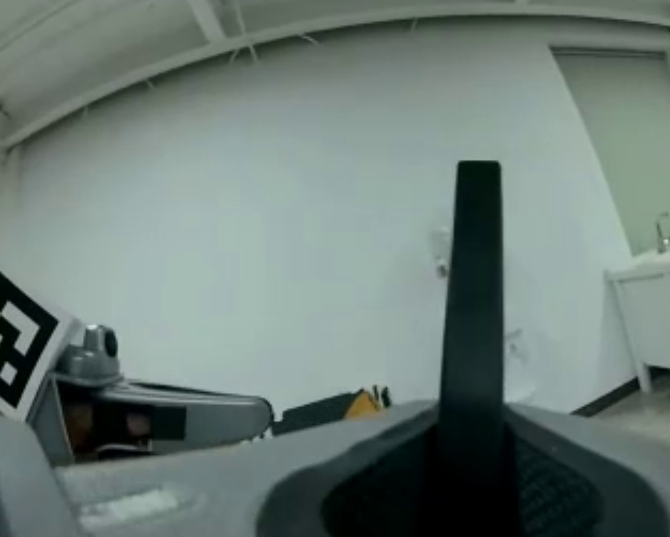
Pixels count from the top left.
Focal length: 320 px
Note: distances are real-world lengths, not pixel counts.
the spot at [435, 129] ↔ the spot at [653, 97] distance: 2.12 m
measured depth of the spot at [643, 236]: 1.52 m
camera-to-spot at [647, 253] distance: 1.41 m
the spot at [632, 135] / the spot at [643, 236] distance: 0.83 m
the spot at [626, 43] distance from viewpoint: 1.56 m
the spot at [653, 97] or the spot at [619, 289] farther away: the spot at [653, 97]
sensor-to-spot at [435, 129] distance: 1.68 m
